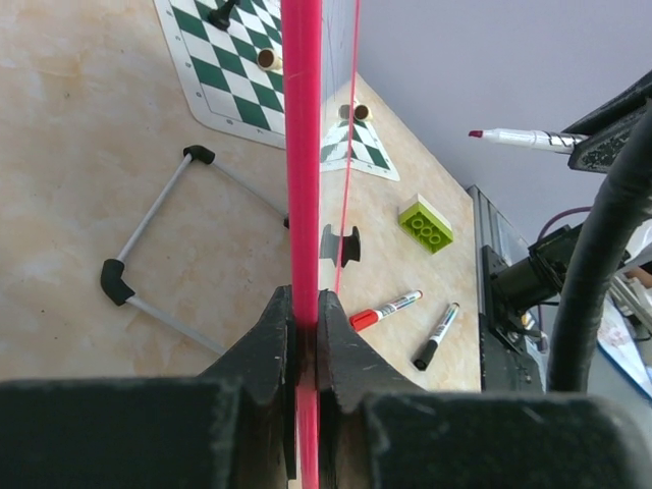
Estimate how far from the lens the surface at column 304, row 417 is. About 4.7 in from the camera.
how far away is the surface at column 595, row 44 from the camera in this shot Maybe 28.0 in.
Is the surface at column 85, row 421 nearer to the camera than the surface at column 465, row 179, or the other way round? The surface at column 85, row 421, I think.
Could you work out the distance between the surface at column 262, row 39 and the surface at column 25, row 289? Roughly 17.9 in.
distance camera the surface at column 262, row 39 Roughly 21.7 in from the viewpoint.
